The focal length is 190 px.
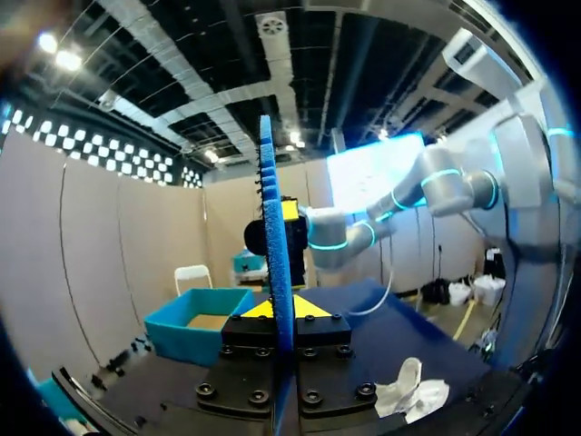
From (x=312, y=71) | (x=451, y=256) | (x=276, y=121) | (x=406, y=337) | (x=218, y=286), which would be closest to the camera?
(x=406, y=337)

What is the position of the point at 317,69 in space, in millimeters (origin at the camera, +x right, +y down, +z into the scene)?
(641, -3461, 3295)

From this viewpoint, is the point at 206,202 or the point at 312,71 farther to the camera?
the point at 312,71

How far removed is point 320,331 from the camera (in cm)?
6.8

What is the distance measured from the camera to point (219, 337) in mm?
411

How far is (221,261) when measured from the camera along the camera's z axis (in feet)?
8.992

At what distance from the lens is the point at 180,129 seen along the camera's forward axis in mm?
4658

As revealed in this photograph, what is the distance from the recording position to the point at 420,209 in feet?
6.602

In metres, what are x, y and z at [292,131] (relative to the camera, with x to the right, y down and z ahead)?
(0.122, -2.907, 5.640)

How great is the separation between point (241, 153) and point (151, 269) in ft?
18.558

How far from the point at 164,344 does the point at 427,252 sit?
2673 millimetres

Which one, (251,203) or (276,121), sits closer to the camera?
(251,203)

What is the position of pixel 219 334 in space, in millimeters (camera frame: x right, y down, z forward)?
(-179, 289, 410)

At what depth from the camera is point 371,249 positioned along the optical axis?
6.979 ft

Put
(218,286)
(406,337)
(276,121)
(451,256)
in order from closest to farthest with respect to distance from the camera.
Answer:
(406,337) → (451,256) → (218,286) → (276,121)

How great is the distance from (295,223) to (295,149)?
21.879 feet

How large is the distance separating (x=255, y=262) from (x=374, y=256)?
138.1cm

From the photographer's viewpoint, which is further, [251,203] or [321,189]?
[251,203]

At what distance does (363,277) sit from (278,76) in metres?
4.342

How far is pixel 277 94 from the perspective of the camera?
4015 mm

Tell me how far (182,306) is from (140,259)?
5.243 ft

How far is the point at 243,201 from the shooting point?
8.646ft

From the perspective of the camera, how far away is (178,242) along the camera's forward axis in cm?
238.3
